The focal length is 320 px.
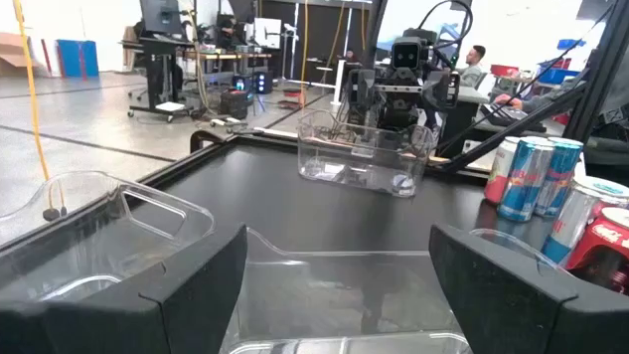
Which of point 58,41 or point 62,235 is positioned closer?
point 62,235

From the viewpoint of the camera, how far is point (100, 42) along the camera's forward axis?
443.1cm

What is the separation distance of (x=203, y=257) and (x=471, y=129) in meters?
1.164

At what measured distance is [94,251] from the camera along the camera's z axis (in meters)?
0.330

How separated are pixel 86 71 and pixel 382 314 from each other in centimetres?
545.0

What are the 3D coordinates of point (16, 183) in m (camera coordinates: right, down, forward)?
(-1.891, 0.041, 2.027)

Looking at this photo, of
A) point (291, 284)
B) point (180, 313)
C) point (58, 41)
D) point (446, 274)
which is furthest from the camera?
point (58, 41)

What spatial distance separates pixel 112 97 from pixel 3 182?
225.2 cm

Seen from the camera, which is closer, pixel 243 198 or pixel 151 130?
pixel 243 198

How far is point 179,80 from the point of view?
3.599 m

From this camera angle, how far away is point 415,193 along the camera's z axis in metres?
0.571

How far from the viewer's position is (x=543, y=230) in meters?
0.507

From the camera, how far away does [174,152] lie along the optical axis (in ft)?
8.642

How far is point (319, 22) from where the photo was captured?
3860 millimetres

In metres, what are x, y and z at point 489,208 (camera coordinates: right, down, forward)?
(0.308, 0.055, 0.562)

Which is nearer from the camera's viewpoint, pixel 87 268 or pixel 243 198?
pixel 87 268

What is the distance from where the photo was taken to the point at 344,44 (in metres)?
3.799

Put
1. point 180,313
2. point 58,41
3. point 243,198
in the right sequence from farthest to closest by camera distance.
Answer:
point 58,41
point 243,198
point 180,313

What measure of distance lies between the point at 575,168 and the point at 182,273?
725 mm

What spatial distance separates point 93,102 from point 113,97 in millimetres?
312

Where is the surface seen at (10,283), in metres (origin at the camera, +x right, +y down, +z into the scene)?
(-0.270, 0.095, 0.283)

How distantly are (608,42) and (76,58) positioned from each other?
5.439 meters

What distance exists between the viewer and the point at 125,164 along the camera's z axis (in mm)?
2329
